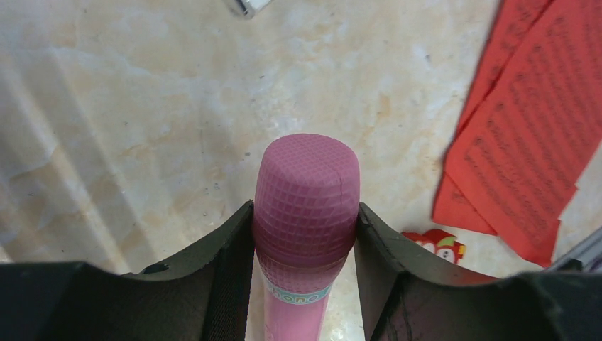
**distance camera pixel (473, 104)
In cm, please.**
~27.9 centimeters

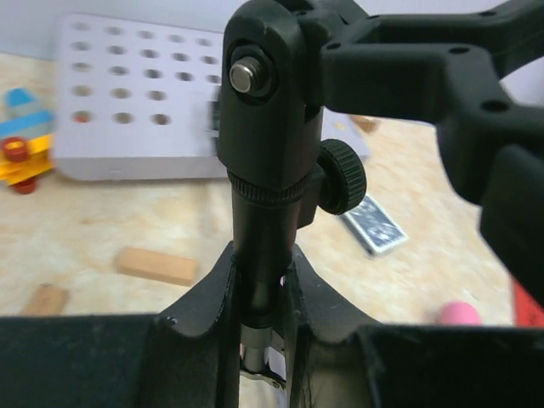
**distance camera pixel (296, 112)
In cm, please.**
~8.1 centimeters

